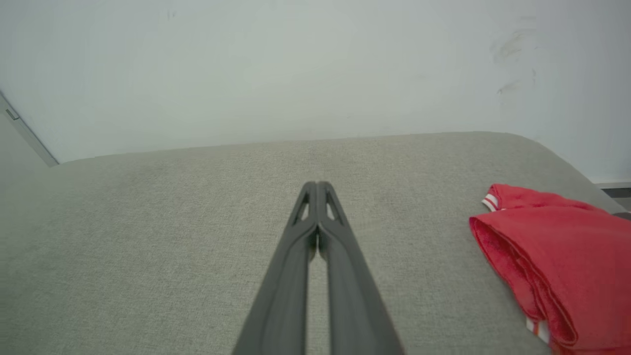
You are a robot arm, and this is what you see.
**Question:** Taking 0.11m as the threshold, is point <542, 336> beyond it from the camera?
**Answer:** Yep.

